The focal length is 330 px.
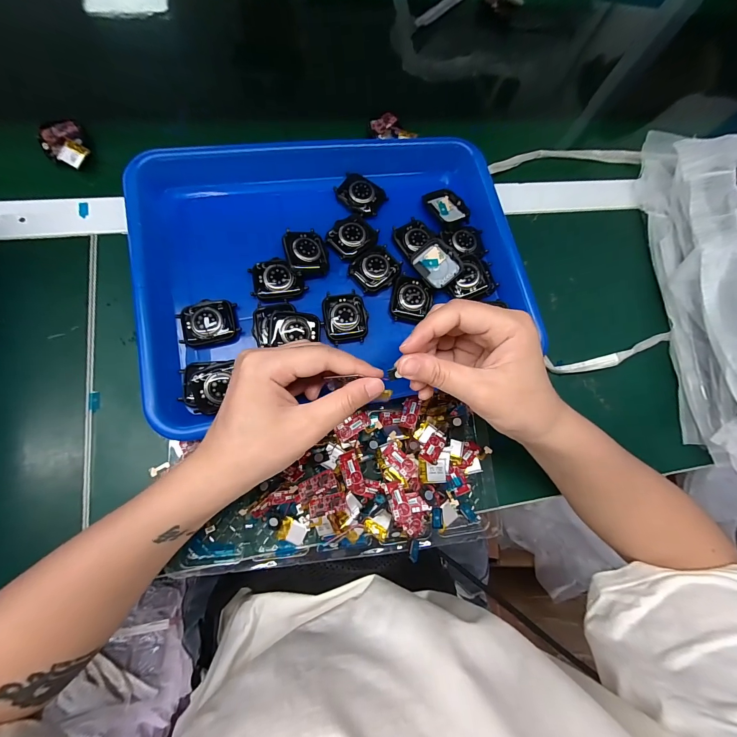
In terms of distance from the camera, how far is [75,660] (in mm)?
201

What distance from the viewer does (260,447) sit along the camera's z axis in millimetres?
190

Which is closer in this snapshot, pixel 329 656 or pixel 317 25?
pixel 329 656

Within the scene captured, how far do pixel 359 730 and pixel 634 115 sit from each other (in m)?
1.473

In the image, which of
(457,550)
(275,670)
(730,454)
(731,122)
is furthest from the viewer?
(731,122)

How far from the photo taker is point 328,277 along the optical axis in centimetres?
30.4

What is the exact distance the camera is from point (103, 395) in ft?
0.911

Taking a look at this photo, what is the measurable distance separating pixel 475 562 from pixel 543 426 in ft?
1.184

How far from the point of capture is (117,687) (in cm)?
62.4

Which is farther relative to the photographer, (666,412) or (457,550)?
(457,550)

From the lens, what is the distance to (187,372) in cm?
26.5

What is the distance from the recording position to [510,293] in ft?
1.027

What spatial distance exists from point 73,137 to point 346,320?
32.1cm

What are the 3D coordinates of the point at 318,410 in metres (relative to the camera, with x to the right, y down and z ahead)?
(-0.030, 0.025, 0.200)

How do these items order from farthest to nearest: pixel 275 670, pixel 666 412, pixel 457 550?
pixel 457 550, pixel 666 412, pixel 275 670

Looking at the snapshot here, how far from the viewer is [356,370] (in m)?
0.213

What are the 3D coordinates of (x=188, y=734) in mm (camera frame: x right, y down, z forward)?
(-126, 256, 234)

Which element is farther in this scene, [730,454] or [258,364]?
[730,454]

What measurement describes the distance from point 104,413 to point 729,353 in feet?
1.752

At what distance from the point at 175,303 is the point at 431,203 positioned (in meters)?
0.255

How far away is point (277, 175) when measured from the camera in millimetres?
345

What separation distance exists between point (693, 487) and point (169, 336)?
96.1 cm

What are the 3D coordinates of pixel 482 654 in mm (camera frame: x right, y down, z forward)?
(75, 188, 219)
